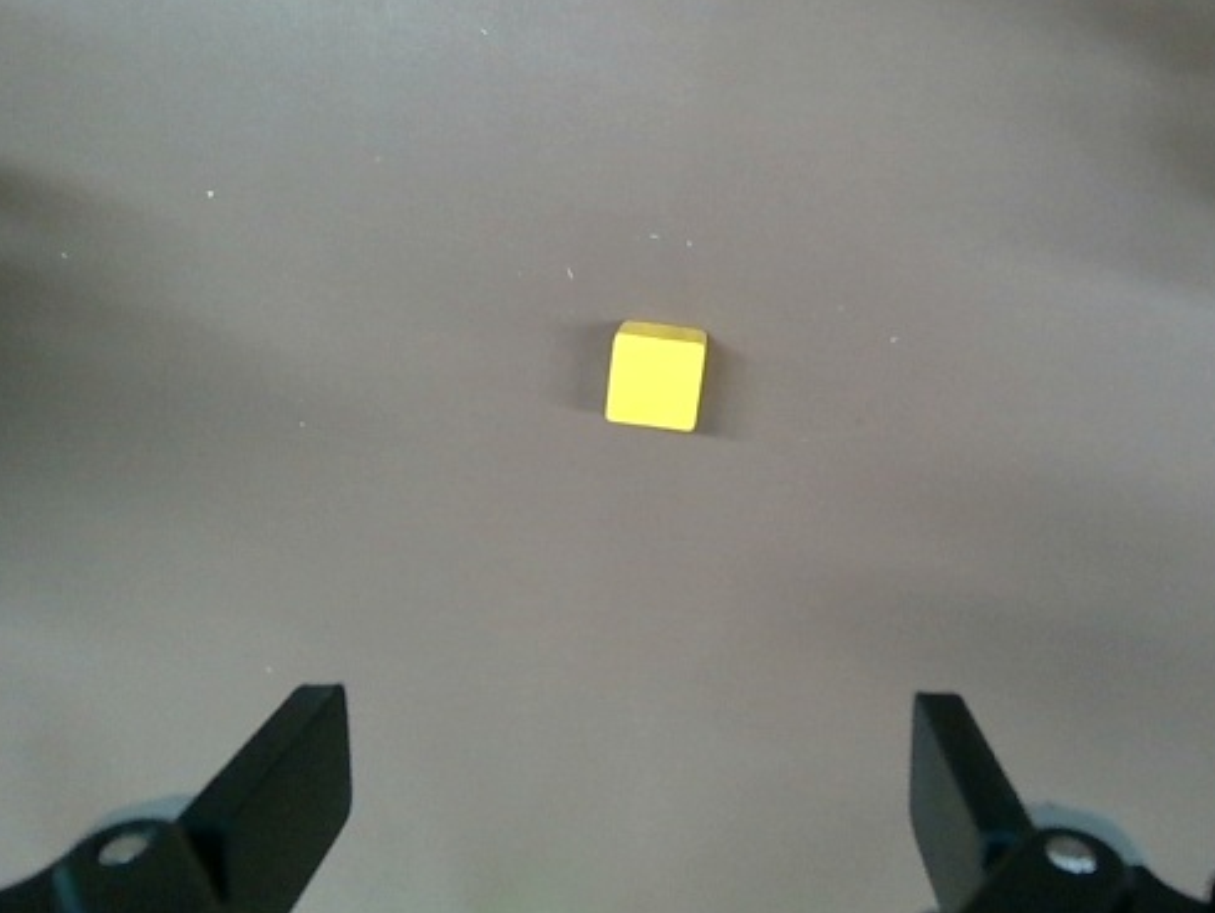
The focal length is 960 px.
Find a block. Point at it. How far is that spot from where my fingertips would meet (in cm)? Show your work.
Where the fingertips would meet: at (639, 715), depth ≈ 16.4 cm
Block: at (653, 378), depth ≈ 52.6 cm
Forward = object depth - fingertip depth = 52.6 - 16.4 = 36.2 cm
Right of the fingertips ≈ -1.6 cm
Down from the fingertips ≈ -5.3 cm
Total distance = √(forward² + right² + down²) = √(36.2² + (-1.6)² + (-5.3)²) = 36.6 cm
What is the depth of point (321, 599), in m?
0.62
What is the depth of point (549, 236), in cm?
56.2
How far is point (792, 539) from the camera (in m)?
0.59
